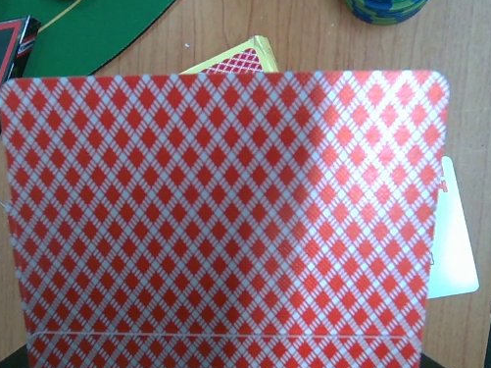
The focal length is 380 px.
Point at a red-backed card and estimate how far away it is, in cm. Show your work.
Pixel: (221, 229)
Endpoints: (13, 253), (431, 253)
Size in the image = 431 - 13 = 418 px
Physical size ≈ 6.3 cm
Distance from the camera = focal length × physical size / size in the image = 380 × 6.3 / 418 = 5.7 cm
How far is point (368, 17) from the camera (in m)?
0.169
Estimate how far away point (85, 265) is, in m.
0.059
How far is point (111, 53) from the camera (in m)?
0.198
